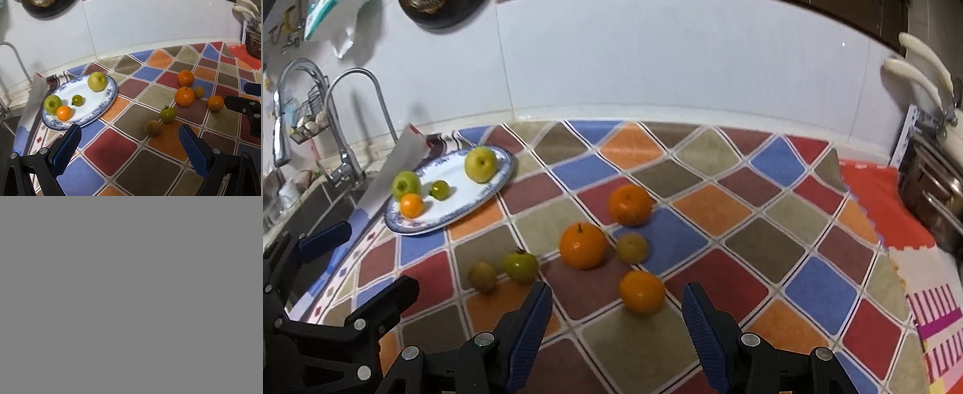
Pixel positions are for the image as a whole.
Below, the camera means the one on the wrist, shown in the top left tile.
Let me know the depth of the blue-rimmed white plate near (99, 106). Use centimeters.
Depth: 26.1 centimeters.
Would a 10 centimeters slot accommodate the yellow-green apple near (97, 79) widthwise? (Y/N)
Y
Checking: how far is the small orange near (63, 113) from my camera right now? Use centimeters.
23.9 centimeters or so.
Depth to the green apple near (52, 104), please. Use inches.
About 9.9 inches.
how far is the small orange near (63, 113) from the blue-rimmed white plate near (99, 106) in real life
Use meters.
0.082 meters
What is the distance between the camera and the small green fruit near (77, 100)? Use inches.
10.8 inches, roughly.
